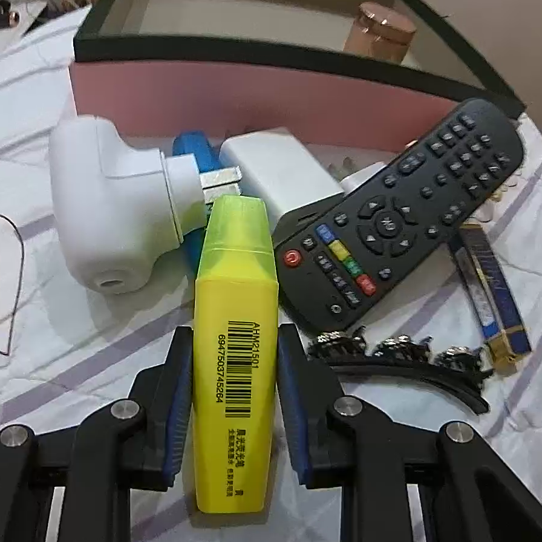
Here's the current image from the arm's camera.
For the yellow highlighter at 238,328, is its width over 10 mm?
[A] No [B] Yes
[B] Yes
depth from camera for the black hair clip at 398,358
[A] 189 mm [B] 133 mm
[B] 133 mm
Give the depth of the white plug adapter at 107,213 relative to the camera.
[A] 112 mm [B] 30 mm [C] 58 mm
[A] 112 mm
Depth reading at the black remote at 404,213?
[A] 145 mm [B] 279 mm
[A] 145 mm
